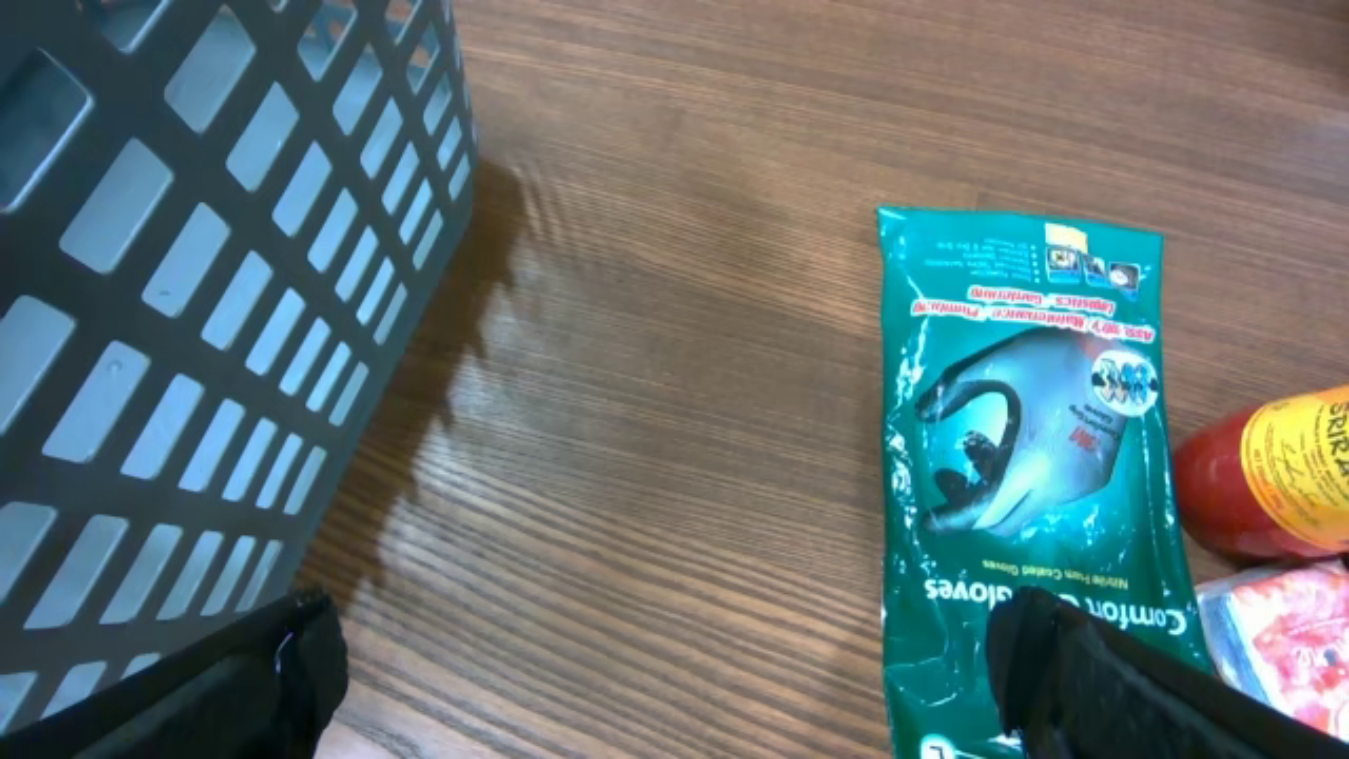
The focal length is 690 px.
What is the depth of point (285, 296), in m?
0.199
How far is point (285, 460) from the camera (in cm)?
23.3
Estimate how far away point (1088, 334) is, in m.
0.314
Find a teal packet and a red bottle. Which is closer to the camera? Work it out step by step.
Teal packet: pixel (1027, 452), depth: about 29.8 cm
Red bottle: pixel (1261, 464), depth: about 26.2 cm
Depths: 26.2 < 29.8
Closer to the camera: red bottle
